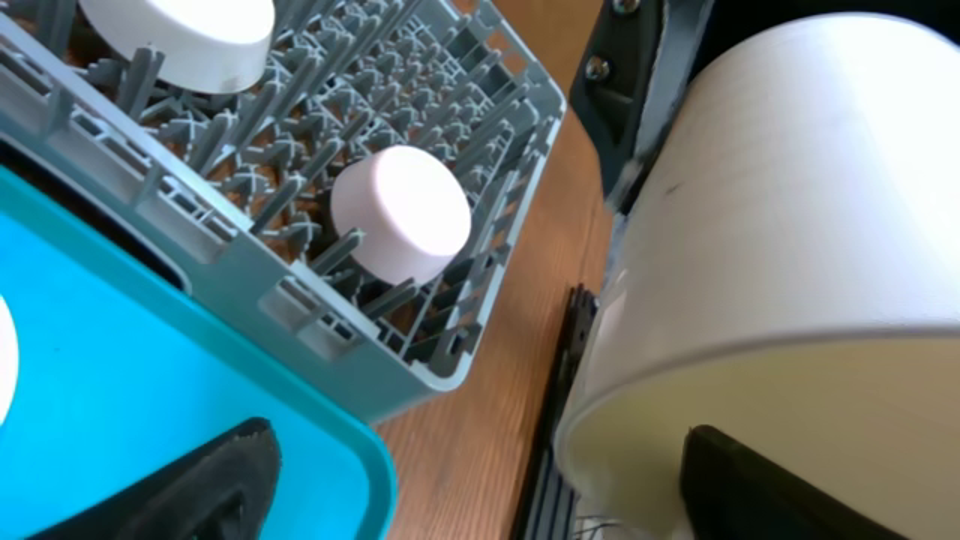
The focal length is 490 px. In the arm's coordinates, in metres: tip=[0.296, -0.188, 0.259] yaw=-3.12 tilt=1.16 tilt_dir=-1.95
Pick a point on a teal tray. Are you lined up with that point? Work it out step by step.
Teal tray: at (141, 380)
Going straight down, the gripper lands at: (150, 520)
Gap right in the picture ≈ -0.028 m
Gap up in the picture ≈ 0.074 m
Picture right, in the arm's axes = (cos(yaw), sin(yaw)) = (cos(-3.12), sin(-3.12)) = (-1.000, -0.022)
Picture up, in the arm's axes = (-sin(yaw), cos(yaw)) = (0.022, -1.000)
Move = gap right × picture right + gap up × picture up = -0.028 × (-1.000, -0.022) + 0.074 × (0.022, -1.000) = (0.030, -0.073) m
Target = tip + move = (0.296, -0.188) + (0.030, -0.073) = (0.326, -0.261) m
Distance to move = √(0.030² + (-0.073)²) = 0.079 m
Lined up (within 0.02 m)? 0.079 ≥ 0.02, so no
